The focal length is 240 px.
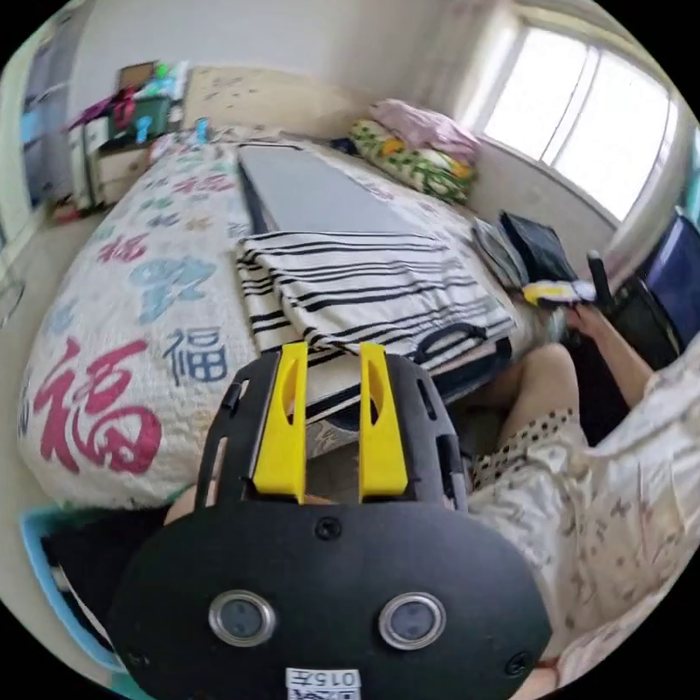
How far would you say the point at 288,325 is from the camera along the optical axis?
389mm

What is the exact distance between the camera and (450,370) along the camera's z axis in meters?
0.47

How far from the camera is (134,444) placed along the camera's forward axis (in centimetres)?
22.1

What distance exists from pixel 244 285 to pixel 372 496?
17.37 inches

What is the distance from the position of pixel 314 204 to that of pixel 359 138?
5.740ft

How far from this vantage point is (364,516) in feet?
0.16

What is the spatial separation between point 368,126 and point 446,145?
795 mm

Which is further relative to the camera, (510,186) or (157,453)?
(510,186)

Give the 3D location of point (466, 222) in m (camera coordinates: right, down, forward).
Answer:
(0.785, -0.832, 1.351)

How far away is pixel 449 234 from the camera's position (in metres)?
0.98

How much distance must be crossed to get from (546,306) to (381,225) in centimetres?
75.9

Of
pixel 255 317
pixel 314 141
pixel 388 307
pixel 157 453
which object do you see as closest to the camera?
pixel 157 453

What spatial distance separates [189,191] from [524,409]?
1.29m

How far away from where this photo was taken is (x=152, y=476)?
0.24 m

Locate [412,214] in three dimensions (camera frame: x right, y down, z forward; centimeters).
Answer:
(30.2, -62.7, 99.5)

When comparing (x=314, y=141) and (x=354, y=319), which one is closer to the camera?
(x=354, y=319)

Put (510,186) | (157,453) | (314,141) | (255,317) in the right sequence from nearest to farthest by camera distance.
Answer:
(157,453) < (255,317) < (510,186) < (314,141)

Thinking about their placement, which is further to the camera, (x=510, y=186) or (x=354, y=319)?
(x=510, y=186)

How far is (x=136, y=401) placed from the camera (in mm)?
238

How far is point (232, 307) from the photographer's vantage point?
385 millimetres

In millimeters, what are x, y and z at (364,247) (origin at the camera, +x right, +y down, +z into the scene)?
(42, -270, 603)

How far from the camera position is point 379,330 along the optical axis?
17.13 inches
